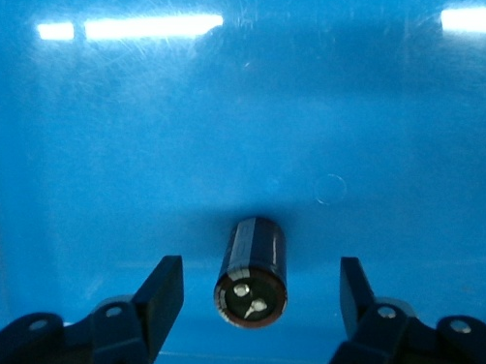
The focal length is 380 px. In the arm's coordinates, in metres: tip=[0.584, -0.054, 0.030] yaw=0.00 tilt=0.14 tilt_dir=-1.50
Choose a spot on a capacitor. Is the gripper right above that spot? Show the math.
Capacitor: at (253, 271)
Going straight down, the gripper lands at: (260, 286)
Error right in the image ≈ -0.002 m
Error up in the image ≈ 0.012 m
Image right, in the arm's axes = (cos(yaw), sin(yaw)) = (cos(0.00), sin(0.00)) = (1.000, 0.000)
Image up, in the arm's axes = (-sin(yaw), cos(yaw)) = (0.000, 1.000)
Move = error right * image right + error up * image up = -0.002 * (1.000, 0.000) + 0.012 * (0.000, 1.000) = (-0.002, 0.012) m
Target = tip + move = (0.584, -0.054) + (-0.002, 0.012) = (0.582, -0.042) m
Distance to move = sqrt((-0.002)^2 + 0.012^2) = 0.012 m
Lined up (within 0.02 m)? 0.012 < 0.02, so yes
